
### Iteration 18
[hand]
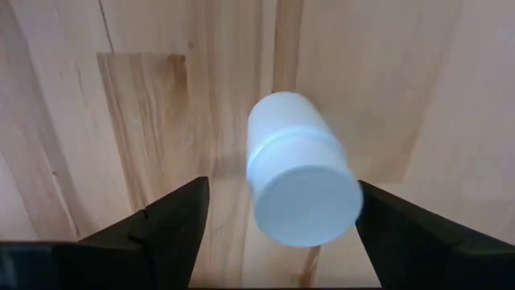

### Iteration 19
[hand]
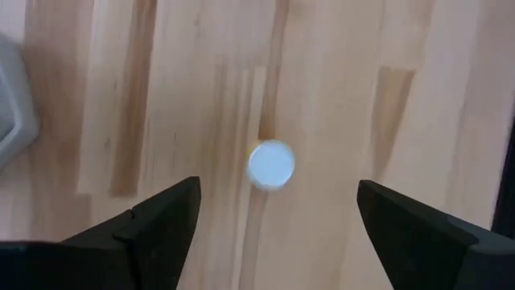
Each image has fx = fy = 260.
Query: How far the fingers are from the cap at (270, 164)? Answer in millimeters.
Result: 49 millimeters
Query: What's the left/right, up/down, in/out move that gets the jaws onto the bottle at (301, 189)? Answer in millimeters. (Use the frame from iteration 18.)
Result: 4 millimeters to the right, 11 millimeters up, 18 millimeters back
